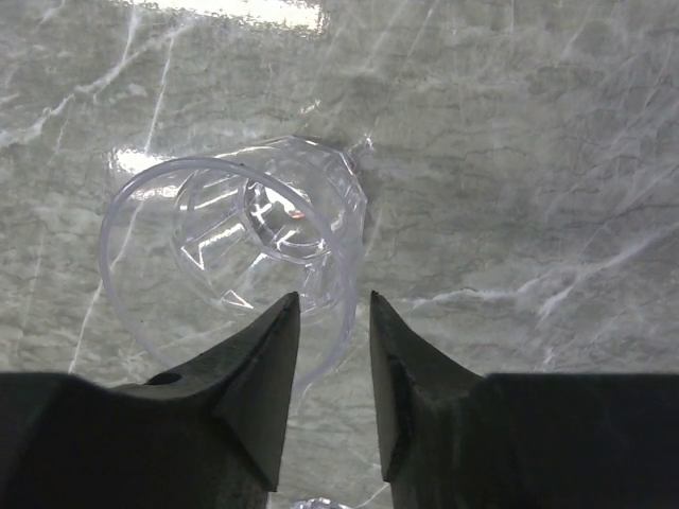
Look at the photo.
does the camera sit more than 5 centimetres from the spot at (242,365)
Yes.

